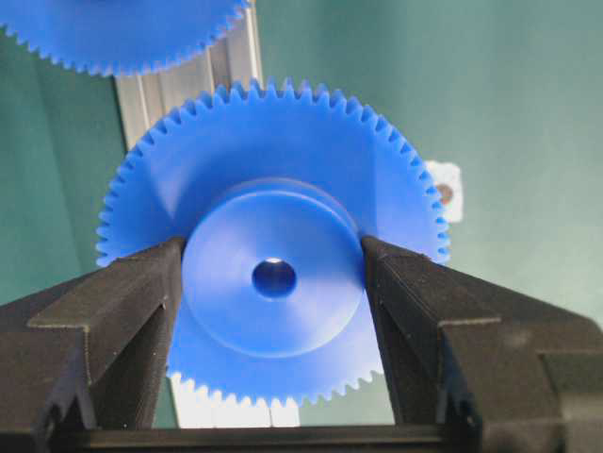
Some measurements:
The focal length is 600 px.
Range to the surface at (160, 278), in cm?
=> 14.1 centimetres
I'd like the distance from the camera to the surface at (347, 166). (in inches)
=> 6.5 inches
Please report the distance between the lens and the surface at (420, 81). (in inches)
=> 11.2 inches
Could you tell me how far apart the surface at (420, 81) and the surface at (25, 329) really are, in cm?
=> 23.2 centimetres
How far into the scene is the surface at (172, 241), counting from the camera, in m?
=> 0.159 metres
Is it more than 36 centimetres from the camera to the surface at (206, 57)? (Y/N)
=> N
